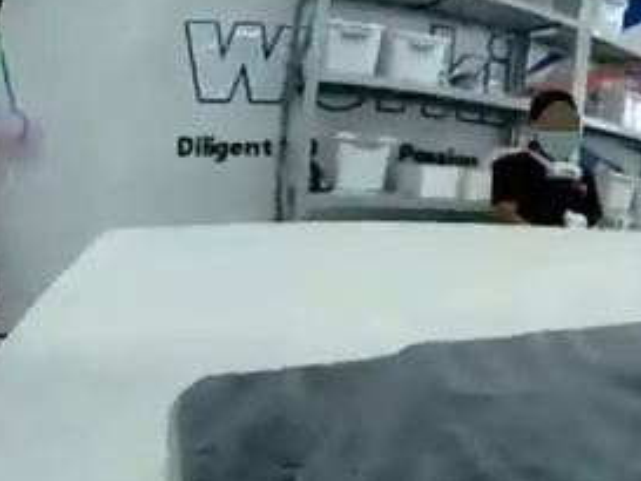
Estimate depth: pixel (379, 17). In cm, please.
272.2 cm
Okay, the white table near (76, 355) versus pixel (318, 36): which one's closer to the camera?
The white table near (76, 355)
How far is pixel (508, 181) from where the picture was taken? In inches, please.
78.1 in
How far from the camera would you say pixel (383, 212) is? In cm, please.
291.9 cm
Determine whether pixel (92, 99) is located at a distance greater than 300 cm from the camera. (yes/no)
No
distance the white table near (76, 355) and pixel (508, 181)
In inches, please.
75.2 in
